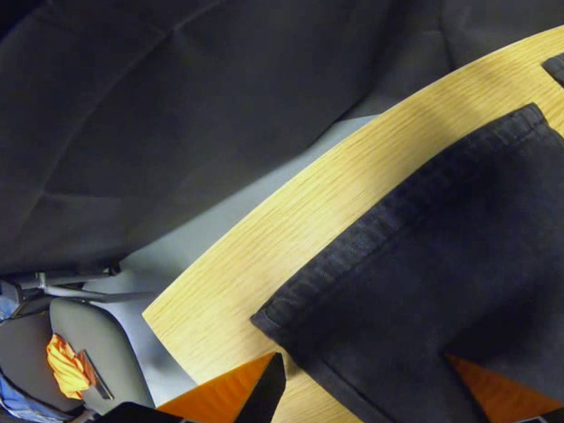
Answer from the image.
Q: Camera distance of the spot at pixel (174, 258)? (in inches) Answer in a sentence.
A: The camera depth at the spot at pixel (174, 258) is 55.6 inches.
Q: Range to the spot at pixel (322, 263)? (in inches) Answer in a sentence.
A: The camera sees the spot at pixel (322, 263) at a depth of 6.1 inches.
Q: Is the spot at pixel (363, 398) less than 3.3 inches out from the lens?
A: No.
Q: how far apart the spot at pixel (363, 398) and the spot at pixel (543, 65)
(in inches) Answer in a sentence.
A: In the real scene, the spot at pixel (363, 398) and the spot at pixel (543, 65) are separated by 11.7 inches, point to point.
